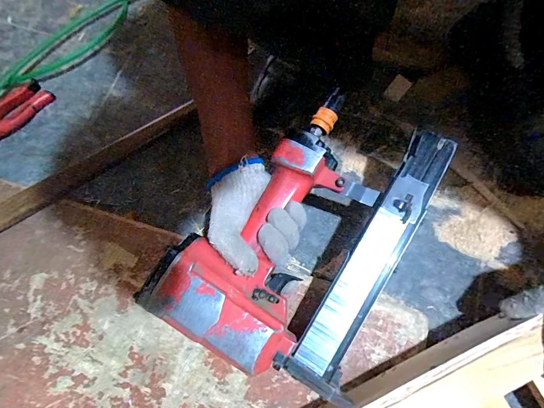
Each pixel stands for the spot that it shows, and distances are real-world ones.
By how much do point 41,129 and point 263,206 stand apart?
389mm

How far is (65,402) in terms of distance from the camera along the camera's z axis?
0.36 meters

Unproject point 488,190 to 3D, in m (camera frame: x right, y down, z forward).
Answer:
(0.299, -0.018, 0.461)

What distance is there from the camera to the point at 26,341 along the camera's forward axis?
0.38 meters

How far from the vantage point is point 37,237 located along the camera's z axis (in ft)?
1.36

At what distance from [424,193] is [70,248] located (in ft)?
1.45

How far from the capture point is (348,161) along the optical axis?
1.555ft

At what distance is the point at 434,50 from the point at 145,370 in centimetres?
58.5

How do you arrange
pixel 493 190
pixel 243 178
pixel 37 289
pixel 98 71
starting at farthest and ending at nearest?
1. pixel 98 71
2. pixel 493 190
3. pixel 37 289
4. pixel 243 178

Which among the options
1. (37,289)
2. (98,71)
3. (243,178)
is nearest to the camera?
(243,178)

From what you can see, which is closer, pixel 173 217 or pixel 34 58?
pixel 173 217

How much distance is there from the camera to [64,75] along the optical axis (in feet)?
1.69

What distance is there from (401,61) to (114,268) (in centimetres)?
51.1

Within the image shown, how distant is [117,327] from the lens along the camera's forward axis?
15.16 inches

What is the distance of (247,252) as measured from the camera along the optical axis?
1.065 feet

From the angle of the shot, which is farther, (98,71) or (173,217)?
(98,71)

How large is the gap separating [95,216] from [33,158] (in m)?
0.15

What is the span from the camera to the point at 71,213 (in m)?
0.42

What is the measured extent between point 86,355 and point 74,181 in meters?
0.23

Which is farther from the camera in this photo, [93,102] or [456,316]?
[93,102]

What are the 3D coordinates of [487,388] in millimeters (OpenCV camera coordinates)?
(202, 174, 313)

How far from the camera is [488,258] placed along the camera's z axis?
432 millimetres

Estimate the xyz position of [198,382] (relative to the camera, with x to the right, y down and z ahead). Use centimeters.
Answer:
(-8.6, 20.8, 36.8)
